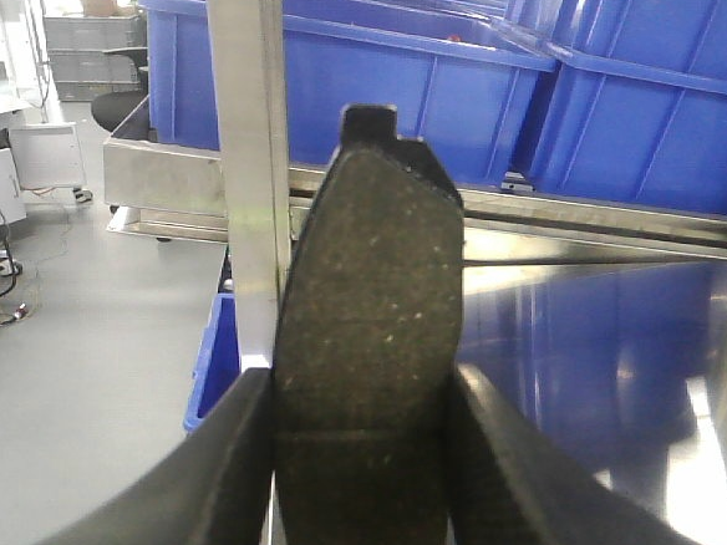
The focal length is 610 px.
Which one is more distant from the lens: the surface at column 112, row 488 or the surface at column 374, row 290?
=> surface at column 112, row 488
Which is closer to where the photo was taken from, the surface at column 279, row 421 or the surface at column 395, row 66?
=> surface at column 279, row 421
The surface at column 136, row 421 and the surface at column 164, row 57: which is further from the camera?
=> surface at column 136, row 421
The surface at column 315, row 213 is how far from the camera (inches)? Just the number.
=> 4.2
